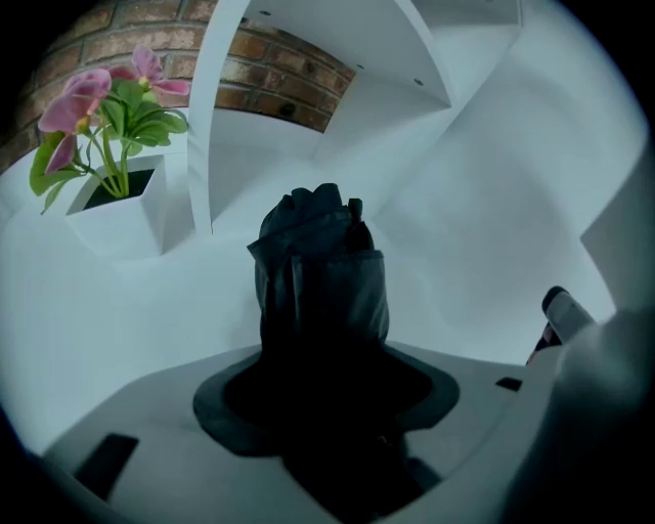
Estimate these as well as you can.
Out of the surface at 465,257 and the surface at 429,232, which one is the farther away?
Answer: the surface at 429,232
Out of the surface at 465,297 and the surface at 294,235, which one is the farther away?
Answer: the surface at 465,297
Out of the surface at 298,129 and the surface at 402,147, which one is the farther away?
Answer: the surface at 298,129
